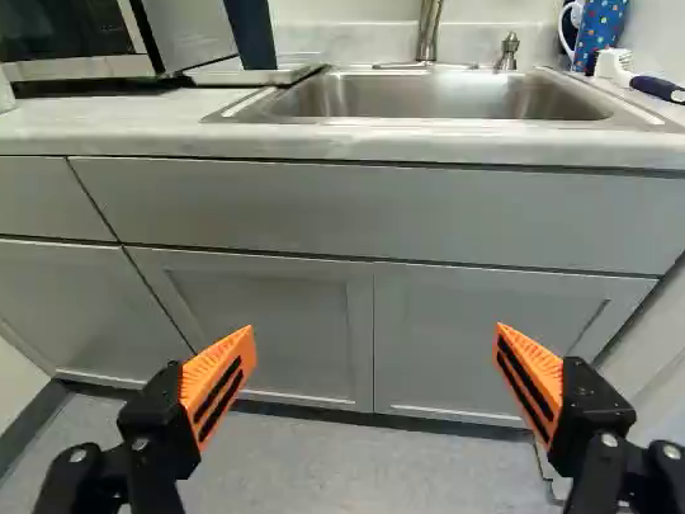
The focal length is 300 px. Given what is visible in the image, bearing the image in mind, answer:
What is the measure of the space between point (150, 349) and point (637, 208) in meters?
1.06

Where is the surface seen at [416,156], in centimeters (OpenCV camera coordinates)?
(9.5, -12.8, 38.5)

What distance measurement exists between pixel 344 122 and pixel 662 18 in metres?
0.64

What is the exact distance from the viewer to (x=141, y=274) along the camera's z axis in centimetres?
63.8

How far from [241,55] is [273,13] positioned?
299mm

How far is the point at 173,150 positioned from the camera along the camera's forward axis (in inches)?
17.56

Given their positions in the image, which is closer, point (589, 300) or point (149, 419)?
point (149, 419)

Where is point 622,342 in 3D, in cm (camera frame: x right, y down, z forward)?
(53.3, 16.2, 52.2)

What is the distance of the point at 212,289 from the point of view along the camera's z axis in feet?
2.08

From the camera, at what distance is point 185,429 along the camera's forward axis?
12.1 cm

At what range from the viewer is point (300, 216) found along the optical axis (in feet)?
1.56

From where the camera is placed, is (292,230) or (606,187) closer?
(606,187)

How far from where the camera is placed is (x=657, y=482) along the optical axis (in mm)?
85

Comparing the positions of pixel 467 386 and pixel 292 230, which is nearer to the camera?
pixel 292 230

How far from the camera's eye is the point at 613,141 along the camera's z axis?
0.33 metres

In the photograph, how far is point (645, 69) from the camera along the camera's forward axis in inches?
20.90

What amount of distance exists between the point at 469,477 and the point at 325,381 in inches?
19.24
